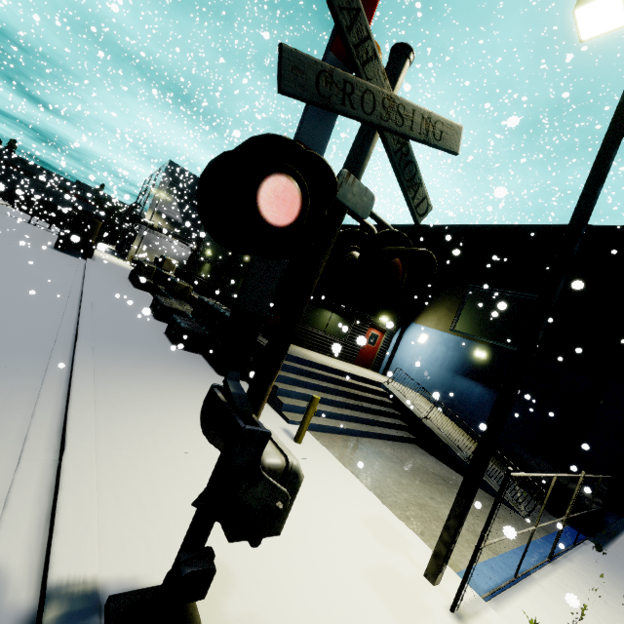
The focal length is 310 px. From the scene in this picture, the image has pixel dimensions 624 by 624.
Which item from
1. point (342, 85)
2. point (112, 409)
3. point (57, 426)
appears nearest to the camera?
point (342, 85)

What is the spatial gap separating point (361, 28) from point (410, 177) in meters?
1.12

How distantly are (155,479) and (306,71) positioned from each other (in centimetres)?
490

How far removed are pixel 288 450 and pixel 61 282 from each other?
1725 centimetres

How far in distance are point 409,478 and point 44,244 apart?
1282 inches

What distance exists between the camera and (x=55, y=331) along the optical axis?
8695mm

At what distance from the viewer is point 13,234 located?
24234mm

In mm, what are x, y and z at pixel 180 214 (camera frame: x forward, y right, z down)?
(44375, -18651, -13937)

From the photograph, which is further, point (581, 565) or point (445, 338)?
point (445, 338)

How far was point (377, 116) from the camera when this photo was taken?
93.7 inches

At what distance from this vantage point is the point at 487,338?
49.2 ft

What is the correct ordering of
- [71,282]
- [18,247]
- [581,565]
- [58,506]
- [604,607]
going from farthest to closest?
[18,247] → [71,282] → [581,565] → [604,607] → [58,506]

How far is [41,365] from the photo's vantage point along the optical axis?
258 inches

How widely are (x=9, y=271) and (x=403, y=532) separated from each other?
1687 centimetres

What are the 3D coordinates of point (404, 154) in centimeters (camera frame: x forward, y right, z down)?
(267, 79, -135)

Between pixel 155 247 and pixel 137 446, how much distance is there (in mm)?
44594

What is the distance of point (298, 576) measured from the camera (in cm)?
365

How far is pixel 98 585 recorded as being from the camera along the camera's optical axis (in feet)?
8.80

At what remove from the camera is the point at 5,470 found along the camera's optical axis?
3.74 m

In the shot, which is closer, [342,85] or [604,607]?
[342,85]

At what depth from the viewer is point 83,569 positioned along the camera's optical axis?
2.74 metres

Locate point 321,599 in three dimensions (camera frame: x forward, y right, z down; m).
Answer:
(3.49, 0.10, 3.21)

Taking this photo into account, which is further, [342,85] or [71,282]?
[71,282]
